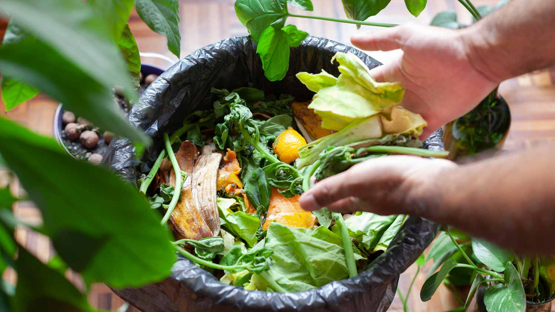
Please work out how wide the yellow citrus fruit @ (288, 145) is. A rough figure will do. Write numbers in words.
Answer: five centimetres
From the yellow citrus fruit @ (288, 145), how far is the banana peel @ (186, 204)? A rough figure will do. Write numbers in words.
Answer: seventeen centimetres
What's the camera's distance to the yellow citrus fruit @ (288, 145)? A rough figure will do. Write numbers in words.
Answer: ninety centimetres
